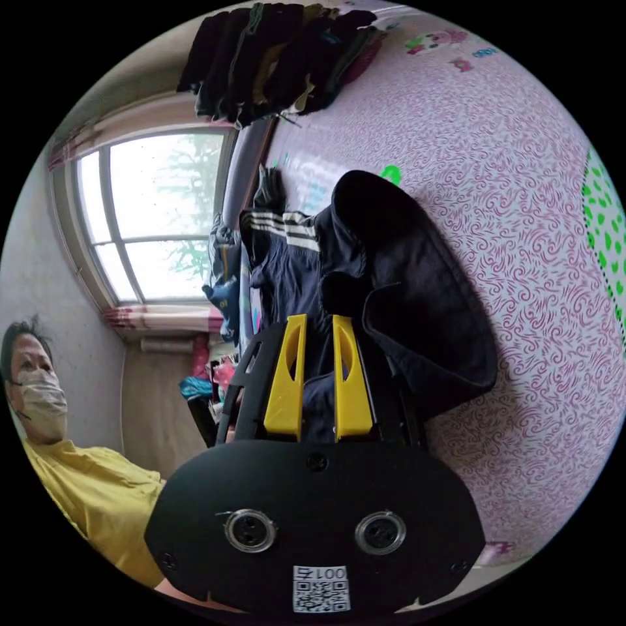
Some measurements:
Operator: Along the viewing direction, how far away is point (467,358)? Report lengths in centimeters. A rough figure will do. Spell it out.
Robot: Nine centimetres.
Operator: Along the viewing direction, how far away is point (269,220)? Report lengths in centimeters. A rough figure will do. Spell it out.
Robot: Forty-eight centimetres.
Operator: Along the viewing direction, how far away is point (276,164)? Report lengths in centimeters. A rough figure will do. Spell it out.
Robot: Sixty-one centimetres.
Operator: Along the viewing direction, how far away is point (168,297)? Report lengths in centimeters. A rough figure will do. Spell it out.
Robot: Two hundred thirty centimetres.
Operator: Along the viewing direction, how far away is point (392,265)? Report lengths in centimeters. A rough figure will do. Spell it out.
Robot: Fourteen centimetres.
